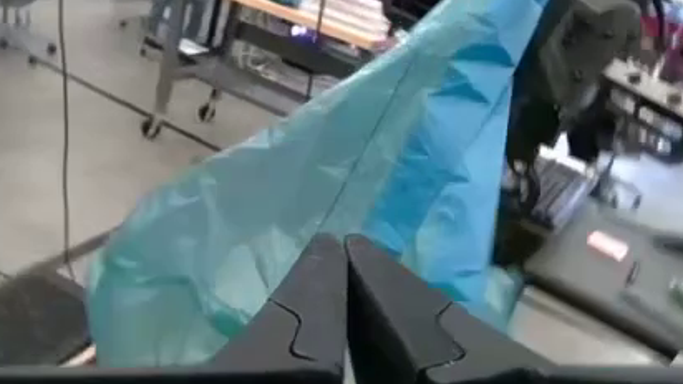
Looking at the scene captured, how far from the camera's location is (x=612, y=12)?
0.846 ft

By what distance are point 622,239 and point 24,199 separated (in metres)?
2.268

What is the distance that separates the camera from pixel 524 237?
1076 mm

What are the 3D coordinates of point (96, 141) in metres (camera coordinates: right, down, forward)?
(-1.375, -0.283, 2.899)

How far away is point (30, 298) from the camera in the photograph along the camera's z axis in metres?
1.060

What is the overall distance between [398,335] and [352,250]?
0.029 metres

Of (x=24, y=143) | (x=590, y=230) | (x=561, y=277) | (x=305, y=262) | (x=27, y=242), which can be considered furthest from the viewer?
(x=24, y=143)

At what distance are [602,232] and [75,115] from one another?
2.898 metres

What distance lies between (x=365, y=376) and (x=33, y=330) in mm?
1107

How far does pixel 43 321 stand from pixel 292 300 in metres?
1.133

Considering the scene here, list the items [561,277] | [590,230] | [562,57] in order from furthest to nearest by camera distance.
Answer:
[590,230] > [561,277] > [562,57]

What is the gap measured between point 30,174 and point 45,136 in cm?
42.7

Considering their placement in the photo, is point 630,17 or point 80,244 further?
point 80,244

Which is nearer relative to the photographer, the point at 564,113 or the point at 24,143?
the point at 564,113

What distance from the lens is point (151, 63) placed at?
413.3cm

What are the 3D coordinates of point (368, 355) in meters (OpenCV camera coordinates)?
(0.004, 0.025, 0.083)

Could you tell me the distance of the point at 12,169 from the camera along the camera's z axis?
2.415 meters

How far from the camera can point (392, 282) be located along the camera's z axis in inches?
3.25

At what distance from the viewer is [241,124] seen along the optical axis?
11.930 feet

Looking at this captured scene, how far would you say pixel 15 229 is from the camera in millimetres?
2074

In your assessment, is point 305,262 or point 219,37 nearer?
point 305,262

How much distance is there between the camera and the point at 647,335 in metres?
1.005

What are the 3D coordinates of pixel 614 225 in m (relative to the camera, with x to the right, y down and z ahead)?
(0.673, 0.083, 1.390)
